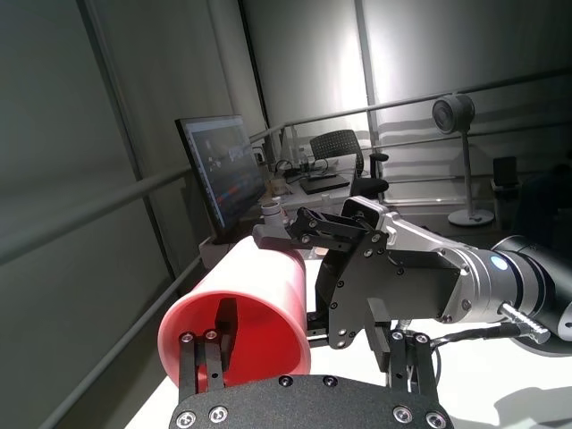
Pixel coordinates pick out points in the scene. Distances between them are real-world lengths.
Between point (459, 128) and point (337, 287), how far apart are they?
2611 mm

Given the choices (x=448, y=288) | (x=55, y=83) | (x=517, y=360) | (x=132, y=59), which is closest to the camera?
(x=448, y=288)

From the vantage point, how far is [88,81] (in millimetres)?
1177

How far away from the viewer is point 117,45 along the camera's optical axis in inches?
53.20

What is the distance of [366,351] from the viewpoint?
0.51 metres

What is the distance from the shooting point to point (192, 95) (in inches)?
76.33

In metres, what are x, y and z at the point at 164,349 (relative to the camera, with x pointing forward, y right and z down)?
(0.154, -0.053, 0.060)

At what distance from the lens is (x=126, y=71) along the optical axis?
1387 millimetres

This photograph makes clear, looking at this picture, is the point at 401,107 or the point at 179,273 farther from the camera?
the point at 401,107

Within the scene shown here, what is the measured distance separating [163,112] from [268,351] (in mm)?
1624

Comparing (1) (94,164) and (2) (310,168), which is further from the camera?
(2) (310,168)

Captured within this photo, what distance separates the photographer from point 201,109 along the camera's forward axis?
6.667 feet

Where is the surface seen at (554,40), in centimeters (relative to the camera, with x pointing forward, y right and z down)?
(250.9, 195.9, -125.1)

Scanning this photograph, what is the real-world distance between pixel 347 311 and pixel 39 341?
95.7cm

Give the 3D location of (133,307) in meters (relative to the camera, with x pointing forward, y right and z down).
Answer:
(1.235, -0.530, 0.333)

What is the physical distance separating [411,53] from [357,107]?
598mm

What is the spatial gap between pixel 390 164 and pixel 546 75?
130.8cm

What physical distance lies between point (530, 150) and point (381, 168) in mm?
1173

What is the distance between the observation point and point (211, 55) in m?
2.29

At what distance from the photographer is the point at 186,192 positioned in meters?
1.37

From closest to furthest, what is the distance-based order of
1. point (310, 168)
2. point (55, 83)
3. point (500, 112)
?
point (55, 83) → point (310, 168) → point (500, 112)

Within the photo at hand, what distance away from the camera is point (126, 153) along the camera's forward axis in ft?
4.32

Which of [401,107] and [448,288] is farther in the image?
[401,107]
